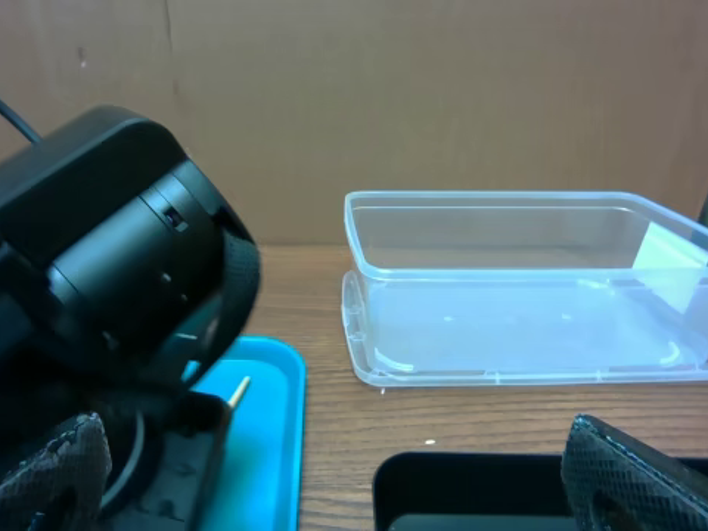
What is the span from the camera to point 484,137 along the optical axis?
593mm

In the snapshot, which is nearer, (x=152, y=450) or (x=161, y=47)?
(x=152, y=450)

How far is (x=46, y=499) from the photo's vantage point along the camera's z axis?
74 millimetres

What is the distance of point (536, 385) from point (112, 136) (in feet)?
1.220

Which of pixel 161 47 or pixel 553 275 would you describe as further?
pixel 161 47

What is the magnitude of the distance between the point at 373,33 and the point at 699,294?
1.318ft

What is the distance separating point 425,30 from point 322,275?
0.981ft

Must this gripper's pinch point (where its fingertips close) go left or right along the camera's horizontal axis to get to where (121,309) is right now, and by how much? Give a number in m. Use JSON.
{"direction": "left", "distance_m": 0.062}

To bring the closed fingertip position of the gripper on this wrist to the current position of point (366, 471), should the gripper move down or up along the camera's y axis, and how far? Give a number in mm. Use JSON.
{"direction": "down", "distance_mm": 100}

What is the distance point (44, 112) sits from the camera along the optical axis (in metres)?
0.541

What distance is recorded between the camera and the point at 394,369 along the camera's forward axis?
39.5 centimetres

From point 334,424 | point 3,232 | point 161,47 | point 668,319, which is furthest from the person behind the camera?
point 161,47

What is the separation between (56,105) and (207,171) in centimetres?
18.4

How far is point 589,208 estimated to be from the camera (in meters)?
0.521

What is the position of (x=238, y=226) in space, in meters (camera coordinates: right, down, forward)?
(-0.037, -0.013, 0.152)

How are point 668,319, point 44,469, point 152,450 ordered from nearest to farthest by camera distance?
point 44,469 → point 152,450 → point 668,319

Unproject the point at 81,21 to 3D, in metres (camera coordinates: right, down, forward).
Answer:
(-0.295, -0.265, 0.501)

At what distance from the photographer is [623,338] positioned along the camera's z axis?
1.308ft

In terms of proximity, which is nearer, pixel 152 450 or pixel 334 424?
pixel 152 450

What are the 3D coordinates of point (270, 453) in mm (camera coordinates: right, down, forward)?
(-56, 126, 319)

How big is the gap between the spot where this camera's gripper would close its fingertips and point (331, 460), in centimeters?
24.5

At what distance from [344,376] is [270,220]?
0.288 metres

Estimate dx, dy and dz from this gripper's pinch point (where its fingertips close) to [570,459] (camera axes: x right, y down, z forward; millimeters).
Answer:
(46, 3, -1)

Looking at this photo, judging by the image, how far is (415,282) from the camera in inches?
13.65

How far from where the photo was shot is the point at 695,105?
593 mm

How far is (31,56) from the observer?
512mm

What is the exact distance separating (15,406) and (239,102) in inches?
18.97
